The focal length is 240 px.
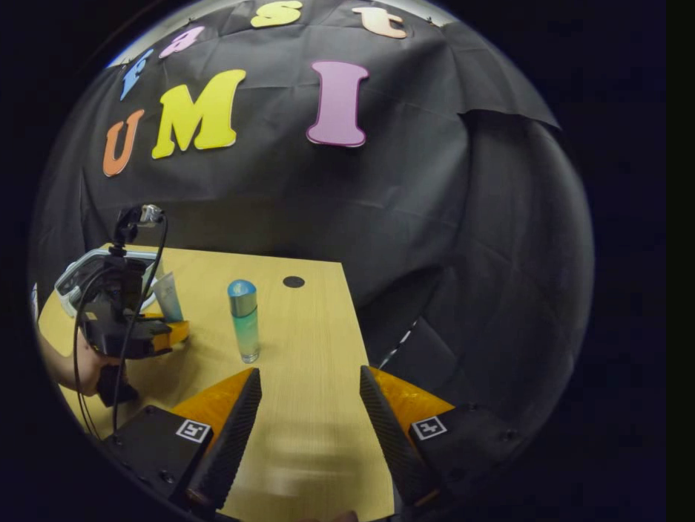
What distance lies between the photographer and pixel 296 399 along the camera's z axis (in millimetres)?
258

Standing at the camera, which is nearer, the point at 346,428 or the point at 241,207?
the point at 346,428

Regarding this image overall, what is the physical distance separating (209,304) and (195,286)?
9.1 centimetres

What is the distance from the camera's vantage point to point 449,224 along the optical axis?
2.336ft

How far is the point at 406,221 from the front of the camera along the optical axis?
0.678 metres

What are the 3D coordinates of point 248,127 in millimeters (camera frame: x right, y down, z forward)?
(-255, -423, 503)

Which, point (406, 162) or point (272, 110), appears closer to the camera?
point (272, 110)

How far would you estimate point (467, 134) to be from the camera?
1.952 ft

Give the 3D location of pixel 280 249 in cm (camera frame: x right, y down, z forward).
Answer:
(-20.1, -3.9, 68.8)

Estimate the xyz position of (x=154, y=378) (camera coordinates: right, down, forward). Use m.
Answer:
(-0.274, 0.198, 0.211)

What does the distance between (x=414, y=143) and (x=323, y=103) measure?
0.942ft

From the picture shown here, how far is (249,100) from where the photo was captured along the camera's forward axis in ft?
1.535

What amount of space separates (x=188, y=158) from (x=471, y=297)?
103.0 centimetres

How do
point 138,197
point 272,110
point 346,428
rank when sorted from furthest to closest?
point 138,197
point 272,110
point 346,428

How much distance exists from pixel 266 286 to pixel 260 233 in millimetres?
223

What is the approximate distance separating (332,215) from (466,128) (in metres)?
0.584

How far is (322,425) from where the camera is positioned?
225 millimetres

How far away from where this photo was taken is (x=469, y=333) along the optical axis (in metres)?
0.682

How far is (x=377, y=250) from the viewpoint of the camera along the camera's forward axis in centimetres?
71.4

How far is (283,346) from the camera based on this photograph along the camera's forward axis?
1.159 ft

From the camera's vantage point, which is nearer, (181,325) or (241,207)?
(181,325)

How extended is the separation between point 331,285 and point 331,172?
1.103ft

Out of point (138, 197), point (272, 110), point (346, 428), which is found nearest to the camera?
point (346, 428)
